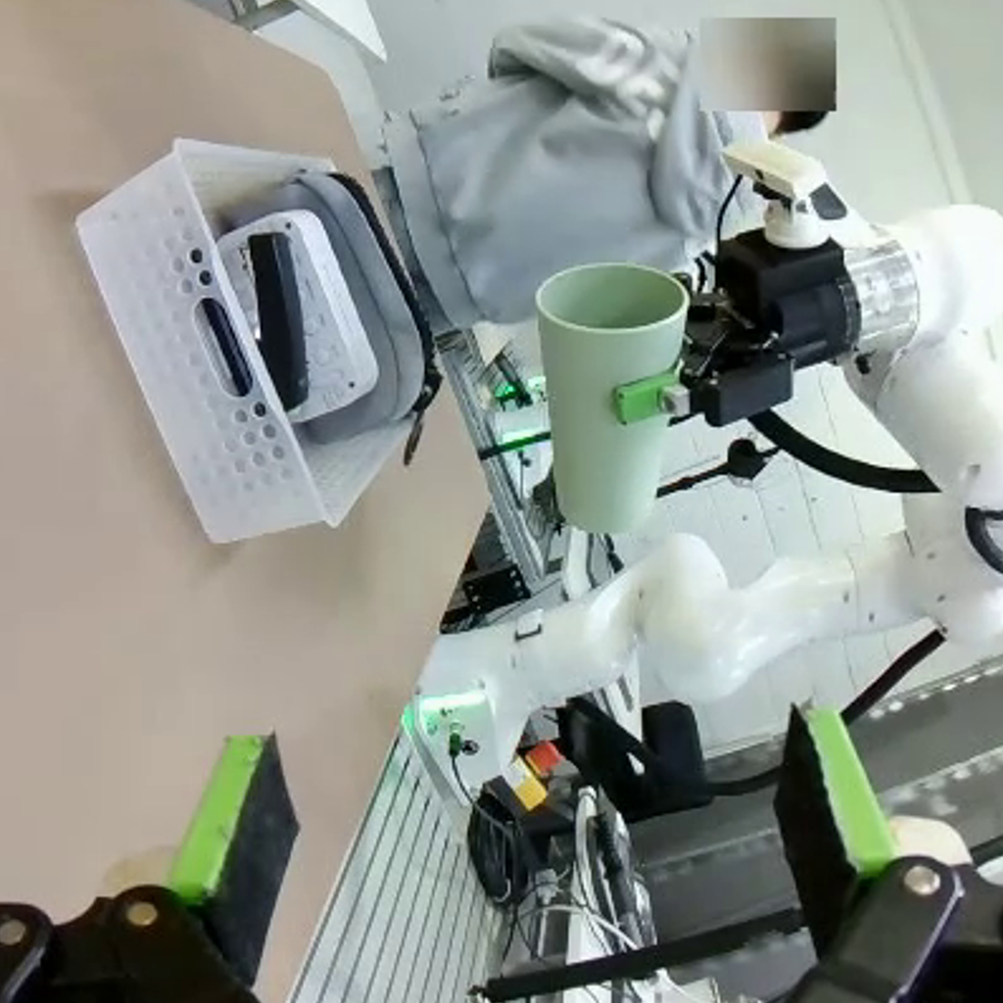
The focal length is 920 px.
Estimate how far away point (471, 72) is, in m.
3.375
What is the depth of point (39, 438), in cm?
37.2
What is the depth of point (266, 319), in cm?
55.6
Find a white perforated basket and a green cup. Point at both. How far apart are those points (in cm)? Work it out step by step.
White perforated basket: pixel (253, 478), depth: about 46.0 cm
Green cup: pixel (612, 491), depth: about 57.6 cm
Difference across the image: about 20.2 cm
Depth difference = 57.6 - 46.0 = 11.6 cm
Total distance = sqrt(difference across the image^2 + depth difference^2) = sqrt(20.2^2 + 11.6^2) = 23.3 cm
